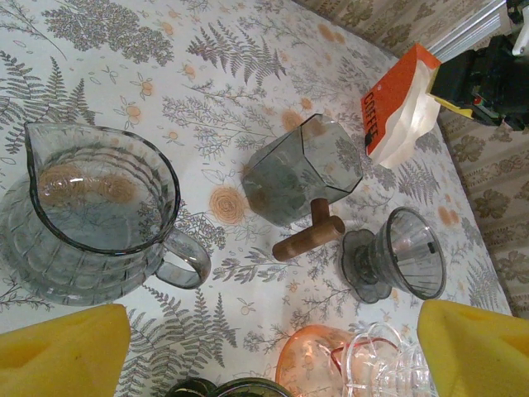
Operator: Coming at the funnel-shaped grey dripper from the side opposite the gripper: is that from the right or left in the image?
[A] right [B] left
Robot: [A] right
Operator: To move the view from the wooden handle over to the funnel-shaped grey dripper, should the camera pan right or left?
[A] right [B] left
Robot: [A] right
